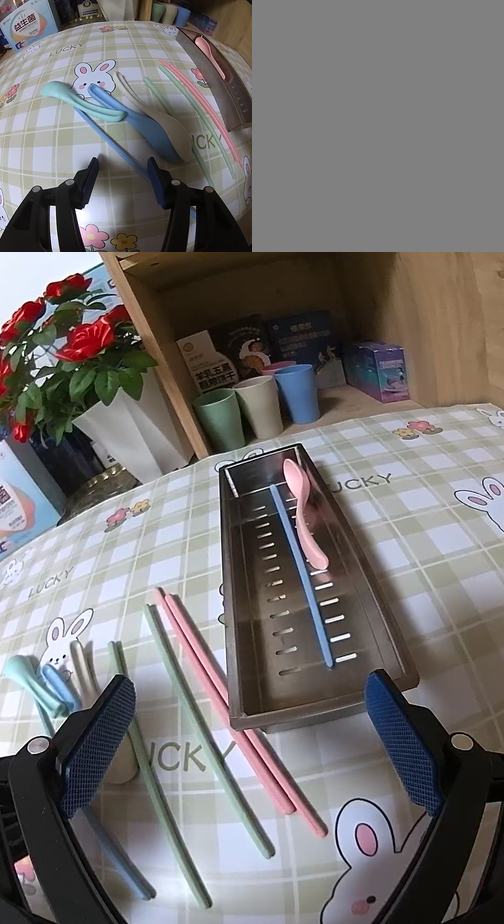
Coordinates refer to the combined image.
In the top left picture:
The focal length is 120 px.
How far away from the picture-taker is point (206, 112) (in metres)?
0.155

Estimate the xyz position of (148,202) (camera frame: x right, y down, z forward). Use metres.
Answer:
(0.025, 0.083, 0.110)

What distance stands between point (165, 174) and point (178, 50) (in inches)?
10.59

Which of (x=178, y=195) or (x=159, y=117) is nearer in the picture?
(x=178, y=195)

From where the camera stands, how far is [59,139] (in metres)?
0.135

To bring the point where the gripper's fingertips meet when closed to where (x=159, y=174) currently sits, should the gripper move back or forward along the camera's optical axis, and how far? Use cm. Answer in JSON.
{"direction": "back", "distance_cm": 4.3}

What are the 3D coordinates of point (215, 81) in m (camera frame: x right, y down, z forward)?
(0.155, -0.078, 0.151)

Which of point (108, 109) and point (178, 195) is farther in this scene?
point (108, 109)

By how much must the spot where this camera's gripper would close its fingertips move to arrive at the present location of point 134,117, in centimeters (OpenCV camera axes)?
(1.4, -4.8, 0.9)

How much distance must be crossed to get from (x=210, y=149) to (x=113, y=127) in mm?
137

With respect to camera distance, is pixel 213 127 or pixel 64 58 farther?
pixel 64 58

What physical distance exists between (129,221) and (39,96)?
0.227m

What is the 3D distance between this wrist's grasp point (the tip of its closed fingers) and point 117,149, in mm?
13

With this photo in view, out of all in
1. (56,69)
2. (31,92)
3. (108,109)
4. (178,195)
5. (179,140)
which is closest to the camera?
(178,195)

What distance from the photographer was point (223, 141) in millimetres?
138

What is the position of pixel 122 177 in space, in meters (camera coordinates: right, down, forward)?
(-0.003, 0.055, 0.121)

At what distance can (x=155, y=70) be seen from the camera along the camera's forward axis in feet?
0.601

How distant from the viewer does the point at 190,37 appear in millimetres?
233

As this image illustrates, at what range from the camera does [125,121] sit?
146 mm

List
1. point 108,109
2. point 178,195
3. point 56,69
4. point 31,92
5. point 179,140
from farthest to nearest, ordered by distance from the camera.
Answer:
1. point 56,69
2. point 31,92
3. point 108,109
4. point 179,140
5. point 178,195

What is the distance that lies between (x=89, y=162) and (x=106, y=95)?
8.5 centimetres

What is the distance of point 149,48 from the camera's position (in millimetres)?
212

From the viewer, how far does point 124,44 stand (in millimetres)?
217

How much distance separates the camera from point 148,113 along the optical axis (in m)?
0.137

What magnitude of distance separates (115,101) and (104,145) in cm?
5.5

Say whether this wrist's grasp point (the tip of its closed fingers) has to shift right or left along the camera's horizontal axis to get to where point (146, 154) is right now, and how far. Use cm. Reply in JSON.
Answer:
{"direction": "right", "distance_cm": 2.8}

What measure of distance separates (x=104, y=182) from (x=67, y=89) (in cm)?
13.1
